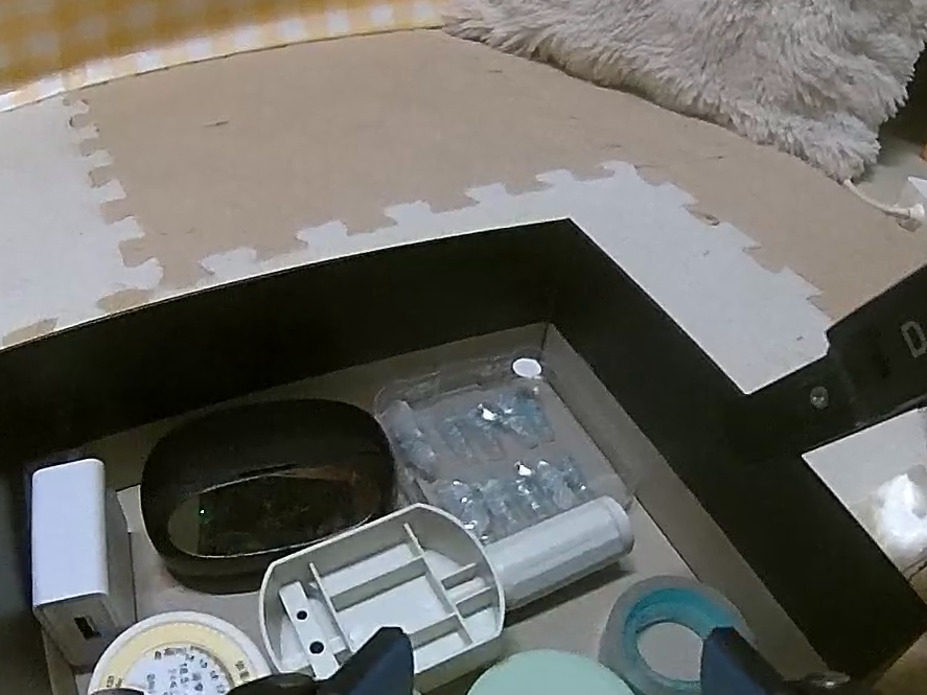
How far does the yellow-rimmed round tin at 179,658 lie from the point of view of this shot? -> Roughly 17.7cm.
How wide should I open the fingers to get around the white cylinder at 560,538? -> Roughly 1.9cm.
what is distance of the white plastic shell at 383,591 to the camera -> Roughly 20.8cm.
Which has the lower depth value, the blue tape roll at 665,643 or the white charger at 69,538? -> The white charger.
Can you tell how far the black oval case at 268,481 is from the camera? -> Roughly 21.1cm.
